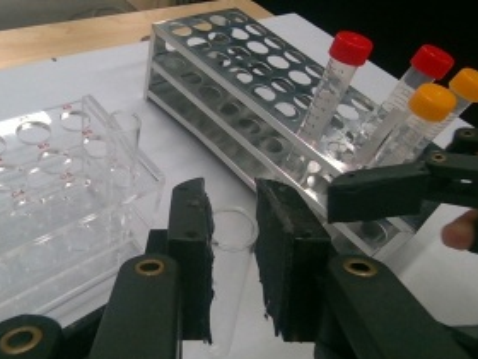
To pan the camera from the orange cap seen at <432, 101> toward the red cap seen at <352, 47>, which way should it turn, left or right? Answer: Left
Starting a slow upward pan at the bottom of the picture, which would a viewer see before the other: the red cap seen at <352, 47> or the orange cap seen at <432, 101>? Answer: The orange cap
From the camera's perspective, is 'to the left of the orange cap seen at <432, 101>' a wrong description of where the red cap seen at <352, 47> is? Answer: No
